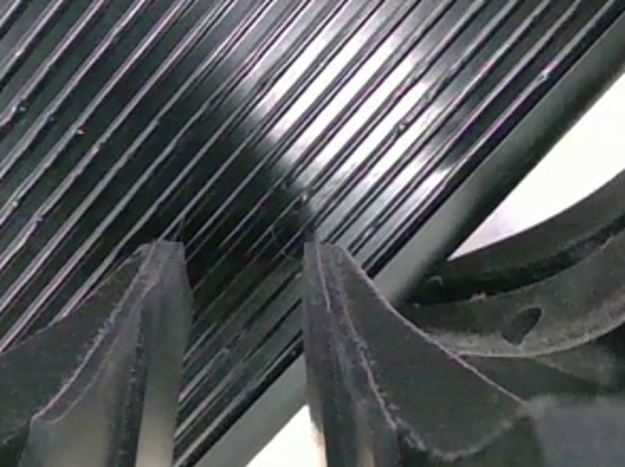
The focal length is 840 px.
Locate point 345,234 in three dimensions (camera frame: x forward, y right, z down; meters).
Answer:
(0.158, 0.006, 0.000)

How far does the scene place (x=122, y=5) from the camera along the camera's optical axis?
0.128 metres

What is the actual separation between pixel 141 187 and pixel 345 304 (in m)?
0.049

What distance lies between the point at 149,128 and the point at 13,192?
26mm

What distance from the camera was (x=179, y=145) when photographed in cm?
14.2

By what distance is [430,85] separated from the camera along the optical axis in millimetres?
147

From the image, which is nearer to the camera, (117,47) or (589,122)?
(117,47)

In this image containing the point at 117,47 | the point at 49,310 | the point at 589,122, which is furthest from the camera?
the point at 589,122

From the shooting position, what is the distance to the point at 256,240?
0.154 m

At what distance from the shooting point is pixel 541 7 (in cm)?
14.5

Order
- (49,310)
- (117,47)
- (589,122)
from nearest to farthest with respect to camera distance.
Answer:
(117,47), (49,310), (589,122)

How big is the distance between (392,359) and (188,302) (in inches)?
2.73

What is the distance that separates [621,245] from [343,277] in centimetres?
5.0

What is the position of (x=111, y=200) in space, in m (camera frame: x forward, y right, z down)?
(0.144, -0.035, -0.006)

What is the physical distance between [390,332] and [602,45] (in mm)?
81

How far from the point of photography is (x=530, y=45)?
14.9 centimetres

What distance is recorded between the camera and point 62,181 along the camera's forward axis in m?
0.141

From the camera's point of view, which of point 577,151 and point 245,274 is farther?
point 577,151

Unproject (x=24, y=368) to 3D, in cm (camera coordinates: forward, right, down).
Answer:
(8.9, -3.1, 1.4)

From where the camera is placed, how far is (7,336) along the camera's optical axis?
6.00 inches

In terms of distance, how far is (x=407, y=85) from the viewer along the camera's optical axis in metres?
0.146

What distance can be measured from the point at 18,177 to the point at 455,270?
98 millimetres

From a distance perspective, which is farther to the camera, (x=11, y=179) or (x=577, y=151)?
(x=577, y=151)
